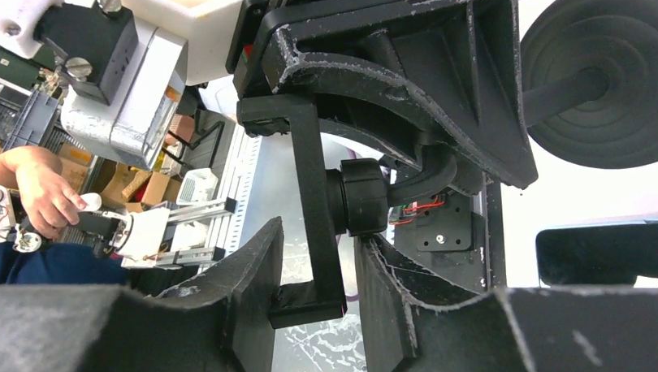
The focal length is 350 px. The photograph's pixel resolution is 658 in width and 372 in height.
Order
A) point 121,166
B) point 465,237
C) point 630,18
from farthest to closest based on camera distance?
point 121,166 → point 465,237 → point 630,18

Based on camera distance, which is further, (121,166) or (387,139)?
(121,166)

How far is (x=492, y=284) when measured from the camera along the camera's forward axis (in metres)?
0.384

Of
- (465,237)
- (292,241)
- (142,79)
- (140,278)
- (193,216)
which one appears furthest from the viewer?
(140,278)

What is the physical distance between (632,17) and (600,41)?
0.016 meters

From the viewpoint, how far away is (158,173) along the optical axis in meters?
2.673

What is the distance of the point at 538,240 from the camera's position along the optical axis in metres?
0.363

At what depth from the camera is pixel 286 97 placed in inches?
4.52

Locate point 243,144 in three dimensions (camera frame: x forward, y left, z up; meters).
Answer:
(0.831, 0.204, 0.097)

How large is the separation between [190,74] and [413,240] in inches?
14.89

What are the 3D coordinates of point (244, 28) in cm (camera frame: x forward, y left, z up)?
(11.5, 2.8, 5.2)

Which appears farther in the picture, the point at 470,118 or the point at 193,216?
the point at 193,216

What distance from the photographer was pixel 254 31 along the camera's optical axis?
0.387 feet

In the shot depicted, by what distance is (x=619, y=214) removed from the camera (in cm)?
33.6

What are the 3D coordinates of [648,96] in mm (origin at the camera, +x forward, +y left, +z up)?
(183, -165, 46)

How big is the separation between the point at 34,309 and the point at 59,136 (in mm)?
3655

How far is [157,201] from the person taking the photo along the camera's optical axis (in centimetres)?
258.5

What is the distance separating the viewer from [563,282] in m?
0.336

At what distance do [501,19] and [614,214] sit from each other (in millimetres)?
301

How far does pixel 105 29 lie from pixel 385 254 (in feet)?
0.314

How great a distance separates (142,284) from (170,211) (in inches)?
8.43

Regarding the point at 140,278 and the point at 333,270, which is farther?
the point at 140,278

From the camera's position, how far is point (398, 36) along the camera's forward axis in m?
0.127
